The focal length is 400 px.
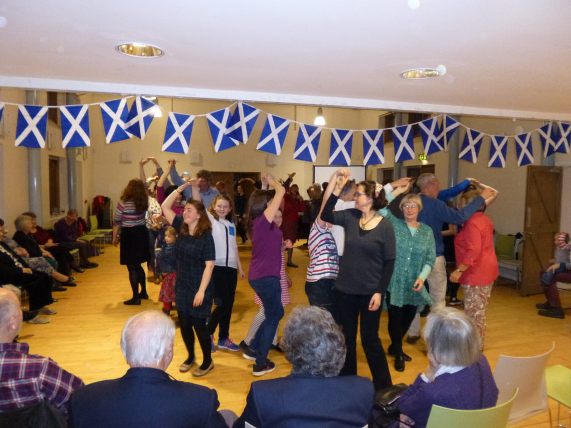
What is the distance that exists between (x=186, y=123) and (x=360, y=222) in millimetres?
2149

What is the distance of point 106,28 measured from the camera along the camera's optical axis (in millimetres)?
2322

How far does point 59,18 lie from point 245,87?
172cm

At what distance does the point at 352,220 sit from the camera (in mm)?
2846

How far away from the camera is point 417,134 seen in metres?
10.5

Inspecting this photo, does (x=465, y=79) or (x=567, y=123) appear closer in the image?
(x=465, y=79)

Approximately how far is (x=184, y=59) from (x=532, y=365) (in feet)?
9.31

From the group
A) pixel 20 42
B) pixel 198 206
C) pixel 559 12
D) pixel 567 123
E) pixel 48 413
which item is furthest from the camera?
pixel 567 123

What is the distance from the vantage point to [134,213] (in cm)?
511

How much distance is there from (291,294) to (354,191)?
3.04 metres

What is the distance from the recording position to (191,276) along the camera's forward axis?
3.09 metres

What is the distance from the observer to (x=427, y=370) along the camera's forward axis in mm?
1820

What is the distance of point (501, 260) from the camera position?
675 centimetres

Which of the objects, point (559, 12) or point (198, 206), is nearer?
point (559, 12)

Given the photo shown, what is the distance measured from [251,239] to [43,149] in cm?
685

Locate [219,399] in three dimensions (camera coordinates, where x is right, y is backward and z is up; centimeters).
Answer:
(-48, -295, -136)

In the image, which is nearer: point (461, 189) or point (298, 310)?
point (298, 310)

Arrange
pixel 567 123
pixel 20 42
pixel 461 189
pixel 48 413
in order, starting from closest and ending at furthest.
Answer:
1. pixel 48 413
2. pixel 20 42
3. pixel 461 189
4. pixel 567 123

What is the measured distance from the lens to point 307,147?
449 centimetres

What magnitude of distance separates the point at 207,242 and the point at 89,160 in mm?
10409

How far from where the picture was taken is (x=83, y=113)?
3693 millimetres

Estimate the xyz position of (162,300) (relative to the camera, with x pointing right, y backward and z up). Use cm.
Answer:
(-136, -447, -95)

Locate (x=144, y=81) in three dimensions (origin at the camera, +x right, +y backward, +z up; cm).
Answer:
(-122, -349, 115)
